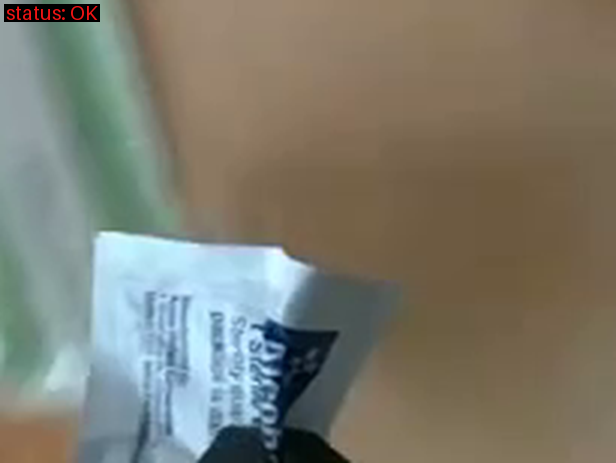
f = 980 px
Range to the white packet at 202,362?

4.1 inches

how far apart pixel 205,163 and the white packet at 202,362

1.2 inches

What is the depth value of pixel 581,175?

4.7 inches

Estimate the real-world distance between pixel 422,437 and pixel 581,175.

1.5 inches

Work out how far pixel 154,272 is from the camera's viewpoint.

4.2 inches

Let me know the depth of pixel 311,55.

4.6 inches

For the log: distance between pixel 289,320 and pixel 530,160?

1.5 inches

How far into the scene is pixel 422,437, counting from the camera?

5.1 inches

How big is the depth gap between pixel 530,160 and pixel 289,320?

0.8 inches

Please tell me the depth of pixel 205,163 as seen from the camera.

4.8 inches

